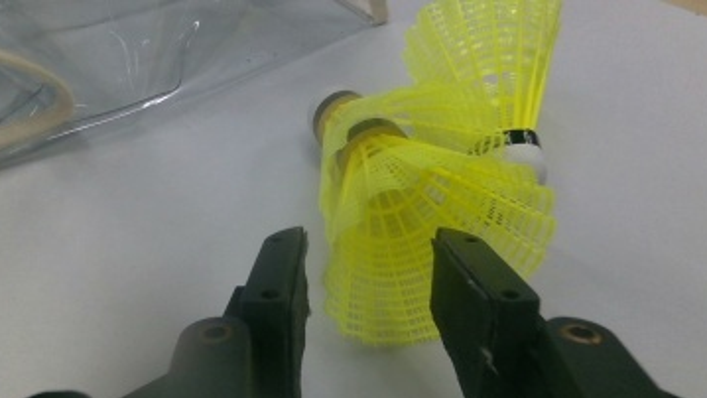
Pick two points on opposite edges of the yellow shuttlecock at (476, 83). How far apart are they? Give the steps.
True size ≈ 5.1 cm
Edge pixels: (413, 77), (545, 90)
Apparent size = √((545 − 413)² + (90 − 77)²) = 133 px
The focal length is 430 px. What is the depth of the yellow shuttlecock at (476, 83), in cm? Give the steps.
Depth = focal length × true size ÷ apparent size = 430 × 5.1 ÷ 133 = 16.5 cm
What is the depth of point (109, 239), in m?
0.163
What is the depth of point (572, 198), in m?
0.169
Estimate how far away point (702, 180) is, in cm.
17.3
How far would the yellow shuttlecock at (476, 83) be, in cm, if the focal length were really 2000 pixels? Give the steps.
Depth = focal length × true size ÷ apparent size = 2000 × 5.1 ÷ 133 = 76.7 cm
